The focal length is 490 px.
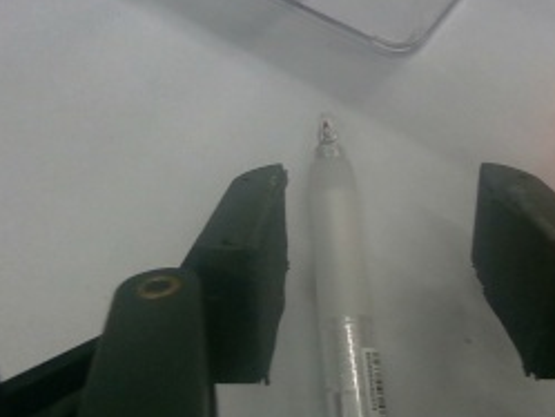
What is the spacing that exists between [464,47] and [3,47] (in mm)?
142

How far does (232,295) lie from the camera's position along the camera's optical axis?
73 mm

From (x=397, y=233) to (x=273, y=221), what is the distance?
0.140ft

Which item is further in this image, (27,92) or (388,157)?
(27,92)

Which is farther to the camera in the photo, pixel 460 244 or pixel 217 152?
pixel 217 152

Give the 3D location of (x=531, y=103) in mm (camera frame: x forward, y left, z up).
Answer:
(124, -70, 29)

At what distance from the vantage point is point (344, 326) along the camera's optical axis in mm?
102

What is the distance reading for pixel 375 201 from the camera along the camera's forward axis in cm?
11.9

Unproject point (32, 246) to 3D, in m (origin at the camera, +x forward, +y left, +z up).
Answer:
(0.129, 0.060, -0.009)

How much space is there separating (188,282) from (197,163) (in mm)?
65

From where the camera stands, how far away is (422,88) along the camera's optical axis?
0.434 ft

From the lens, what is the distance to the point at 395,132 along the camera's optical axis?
12.7 centimetres

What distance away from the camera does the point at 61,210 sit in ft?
0.43

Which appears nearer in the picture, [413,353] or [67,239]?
[413,353]

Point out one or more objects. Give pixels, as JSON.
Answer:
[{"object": "clear pen", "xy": [339, 250]}]

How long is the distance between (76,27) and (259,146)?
7.7cm

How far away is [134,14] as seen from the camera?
0.16 meters

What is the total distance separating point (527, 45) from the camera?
0.437 feet
